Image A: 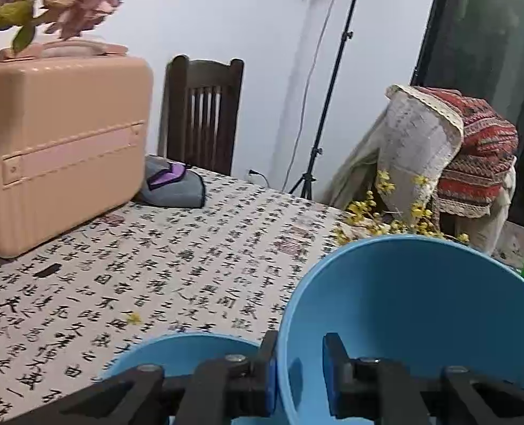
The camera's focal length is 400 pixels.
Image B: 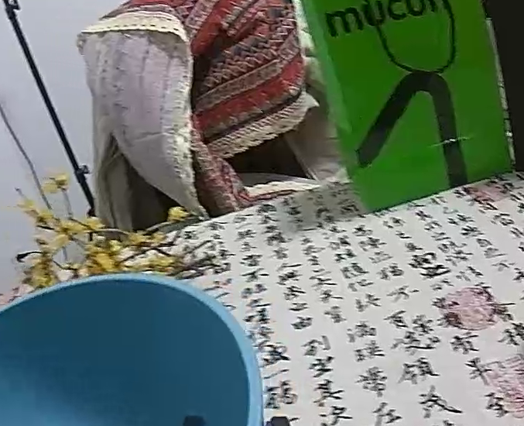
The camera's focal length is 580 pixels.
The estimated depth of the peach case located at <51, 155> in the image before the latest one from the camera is 43.2cm.
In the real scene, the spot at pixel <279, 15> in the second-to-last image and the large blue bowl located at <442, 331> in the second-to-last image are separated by 154.4cm, point to point.
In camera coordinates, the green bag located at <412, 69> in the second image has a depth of 53.4cm.
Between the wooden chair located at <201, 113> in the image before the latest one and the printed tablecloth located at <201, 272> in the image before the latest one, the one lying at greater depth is the wooden chair.
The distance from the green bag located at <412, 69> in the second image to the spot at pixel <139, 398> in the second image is 44.0cm.
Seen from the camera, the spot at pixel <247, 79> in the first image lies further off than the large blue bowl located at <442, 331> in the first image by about 122.3cm.
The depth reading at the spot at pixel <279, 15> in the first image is 146.9cm.
